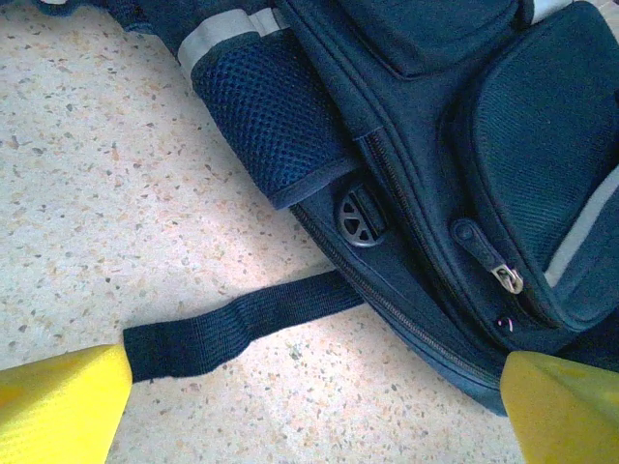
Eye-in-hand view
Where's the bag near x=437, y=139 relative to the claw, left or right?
Right for the bag near x=437, y=139.
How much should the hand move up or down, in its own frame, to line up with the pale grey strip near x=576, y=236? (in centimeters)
Shift 2.2 cm down.
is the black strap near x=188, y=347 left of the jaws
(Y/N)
Y
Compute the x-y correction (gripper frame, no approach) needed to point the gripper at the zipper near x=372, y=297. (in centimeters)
Shift 2.8 cm to the right and 3.9 cm down.
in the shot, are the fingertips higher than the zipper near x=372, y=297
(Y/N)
N.
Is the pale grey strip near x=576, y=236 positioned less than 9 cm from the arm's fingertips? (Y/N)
N
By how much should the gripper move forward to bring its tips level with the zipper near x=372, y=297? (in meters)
0.083 m.
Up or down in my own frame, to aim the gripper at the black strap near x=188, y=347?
Go down.
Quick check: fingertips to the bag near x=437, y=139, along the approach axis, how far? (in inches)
Close to 4.6 in.
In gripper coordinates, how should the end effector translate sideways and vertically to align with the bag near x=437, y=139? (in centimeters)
The alignment correction needed for the bag near x=437, y=139 in the gripper frame is 5.9 cm to the right and 3.0 cm up.
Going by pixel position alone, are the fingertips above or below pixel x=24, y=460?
In the 2D image, the fingertips are above pixel x=24, y=460.
